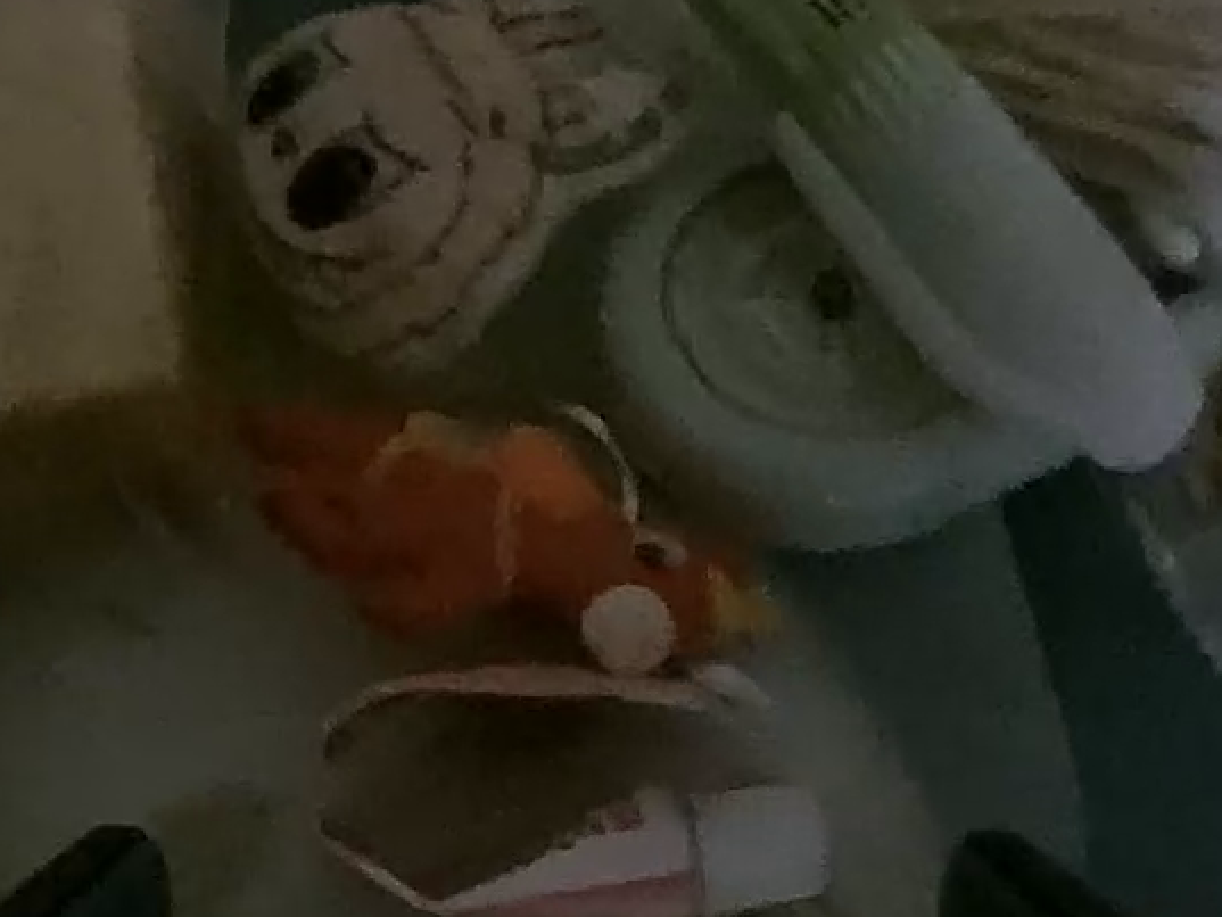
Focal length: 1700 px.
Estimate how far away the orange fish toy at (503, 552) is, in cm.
17.7
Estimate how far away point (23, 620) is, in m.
0.190
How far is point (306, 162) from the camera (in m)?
0.182
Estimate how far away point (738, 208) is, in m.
0.188
